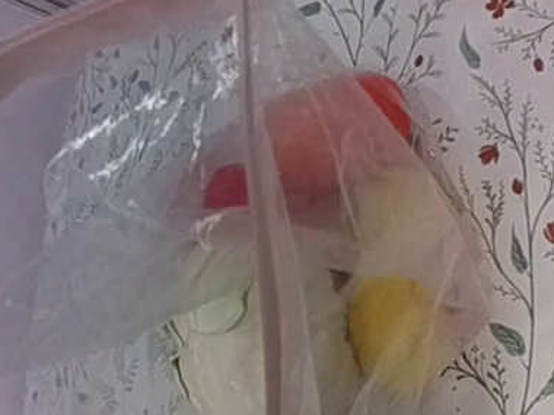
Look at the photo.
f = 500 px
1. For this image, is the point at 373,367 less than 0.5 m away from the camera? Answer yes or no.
Yes
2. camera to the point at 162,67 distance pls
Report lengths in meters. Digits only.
0.492
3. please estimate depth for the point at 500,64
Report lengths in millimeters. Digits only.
259
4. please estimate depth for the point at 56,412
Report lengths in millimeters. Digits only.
496
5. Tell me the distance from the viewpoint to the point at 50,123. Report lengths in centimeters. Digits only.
65.8
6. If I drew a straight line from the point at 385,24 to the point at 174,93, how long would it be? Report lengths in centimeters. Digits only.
22.4
